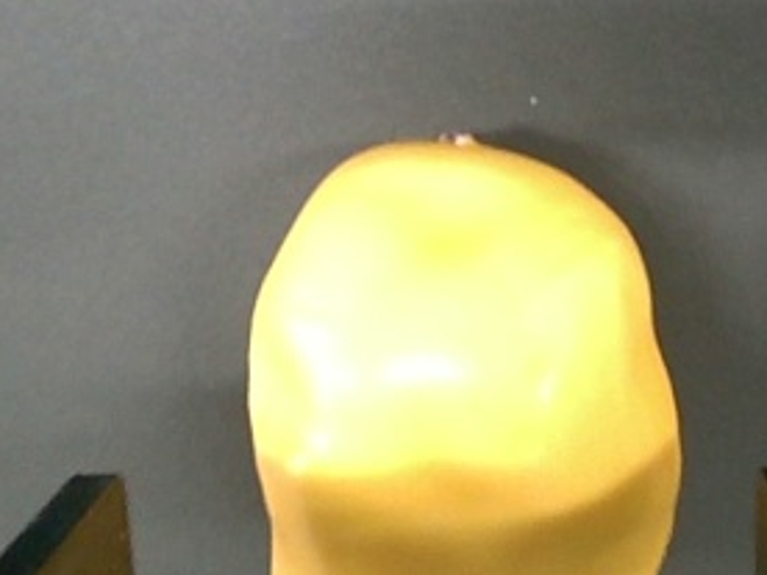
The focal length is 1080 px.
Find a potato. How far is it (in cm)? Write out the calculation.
Position in the image: (465, 429)
Edges: (253, 458), (674, 401)
Size in the image = sqrt((674 - 253)**2 + (458 - 401)**2) = 425 px
Real size ~ 6.1 cm
Distance = focal length * real size / size in the image = 1080 * 6.1 / 425 = 15.5 cm
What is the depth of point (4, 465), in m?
0.202
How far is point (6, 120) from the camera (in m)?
0.186
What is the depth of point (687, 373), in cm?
19.2
